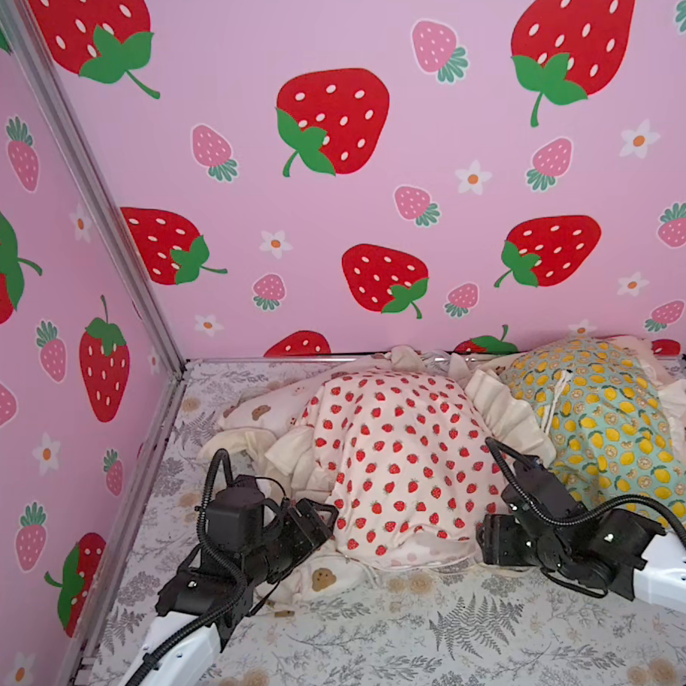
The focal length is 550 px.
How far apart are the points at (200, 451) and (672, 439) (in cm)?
82.1
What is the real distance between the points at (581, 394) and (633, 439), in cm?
10.4
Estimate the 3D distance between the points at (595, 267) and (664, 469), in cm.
47.3
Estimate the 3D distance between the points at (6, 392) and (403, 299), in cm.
71.7
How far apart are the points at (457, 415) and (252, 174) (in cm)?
55.2
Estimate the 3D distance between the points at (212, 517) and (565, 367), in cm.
59.8
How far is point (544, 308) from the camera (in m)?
1.185
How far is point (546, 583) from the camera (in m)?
0.914
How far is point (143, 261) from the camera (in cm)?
107.3
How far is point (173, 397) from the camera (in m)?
1.243
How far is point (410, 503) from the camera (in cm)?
83.8
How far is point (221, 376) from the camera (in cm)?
122.4
